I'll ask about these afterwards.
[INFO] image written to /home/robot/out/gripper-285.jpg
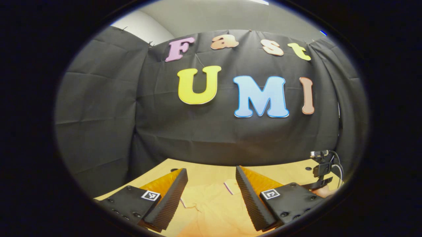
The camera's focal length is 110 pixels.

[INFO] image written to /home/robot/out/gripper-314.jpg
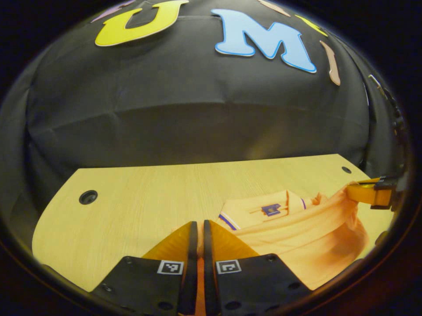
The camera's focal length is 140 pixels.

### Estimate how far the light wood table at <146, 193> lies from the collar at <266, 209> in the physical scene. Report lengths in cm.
Around 24.9 centimetres

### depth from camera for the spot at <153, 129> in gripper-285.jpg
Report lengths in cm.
Around 81.9 centimetres

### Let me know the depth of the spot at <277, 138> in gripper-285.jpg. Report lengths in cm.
Around 58.9 centimetres

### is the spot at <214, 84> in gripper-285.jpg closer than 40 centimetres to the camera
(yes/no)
No

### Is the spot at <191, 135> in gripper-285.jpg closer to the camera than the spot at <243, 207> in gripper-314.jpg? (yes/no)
No

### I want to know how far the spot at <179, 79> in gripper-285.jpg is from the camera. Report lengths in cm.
Around 79.3 centimetres

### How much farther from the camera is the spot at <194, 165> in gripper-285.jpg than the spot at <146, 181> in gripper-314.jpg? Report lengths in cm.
34.8 centimetres

